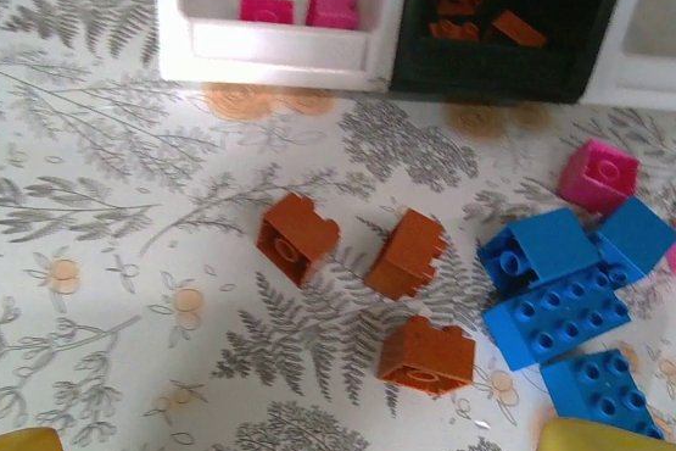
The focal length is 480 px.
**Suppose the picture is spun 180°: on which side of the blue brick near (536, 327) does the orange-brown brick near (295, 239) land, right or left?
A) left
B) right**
B) right

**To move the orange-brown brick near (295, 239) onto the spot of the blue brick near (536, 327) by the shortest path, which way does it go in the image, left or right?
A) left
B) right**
B) right

